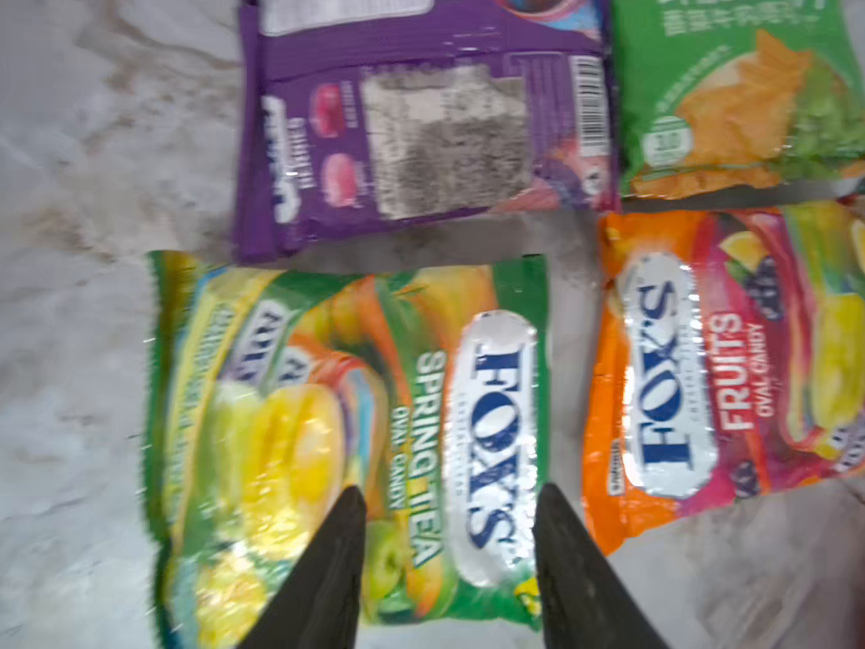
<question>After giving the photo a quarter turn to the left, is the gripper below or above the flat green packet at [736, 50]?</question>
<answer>Below</answer>
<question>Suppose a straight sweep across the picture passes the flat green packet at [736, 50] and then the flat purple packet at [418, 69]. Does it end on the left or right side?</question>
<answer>Left</answer>
